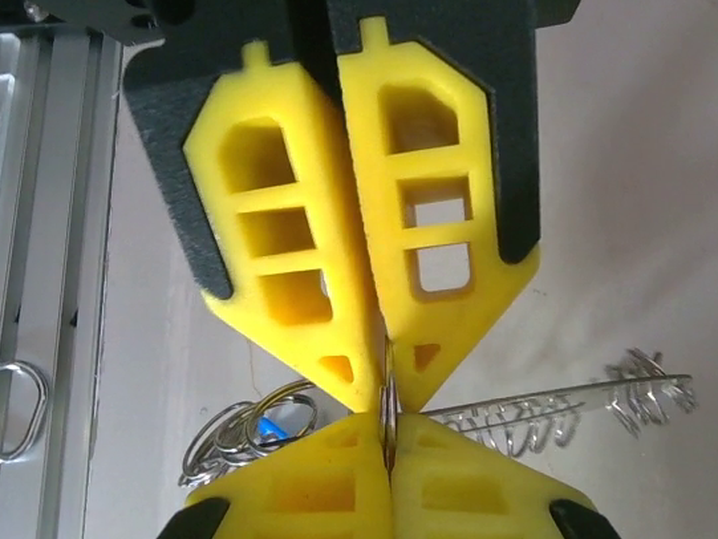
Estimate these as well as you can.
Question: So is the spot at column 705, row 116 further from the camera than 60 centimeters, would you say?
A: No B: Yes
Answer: A: No

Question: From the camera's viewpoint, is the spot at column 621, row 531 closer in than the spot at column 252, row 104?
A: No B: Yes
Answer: A: No

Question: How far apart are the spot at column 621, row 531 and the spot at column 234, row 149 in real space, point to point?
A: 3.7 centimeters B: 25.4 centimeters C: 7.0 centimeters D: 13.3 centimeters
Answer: B: 25.4 centimeters

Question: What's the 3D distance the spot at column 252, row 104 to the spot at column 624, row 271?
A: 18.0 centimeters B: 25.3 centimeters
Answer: B: 25.3 centimeters

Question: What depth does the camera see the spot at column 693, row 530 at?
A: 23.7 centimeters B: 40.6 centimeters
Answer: A: 23.7 centimeters

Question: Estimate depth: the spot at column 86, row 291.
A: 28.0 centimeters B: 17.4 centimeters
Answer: A: 28.0 centimeters

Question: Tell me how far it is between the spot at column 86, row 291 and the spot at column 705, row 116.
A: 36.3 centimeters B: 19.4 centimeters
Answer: A: 36.3 centimeters

